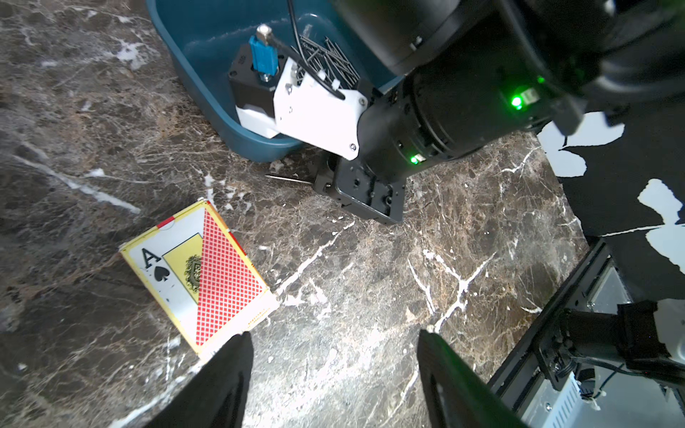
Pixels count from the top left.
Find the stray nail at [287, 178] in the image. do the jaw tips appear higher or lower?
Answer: Lower.
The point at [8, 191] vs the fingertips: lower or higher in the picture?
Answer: Higher.
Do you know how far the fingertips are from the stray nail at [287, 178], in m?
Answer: ~0.190 metres.
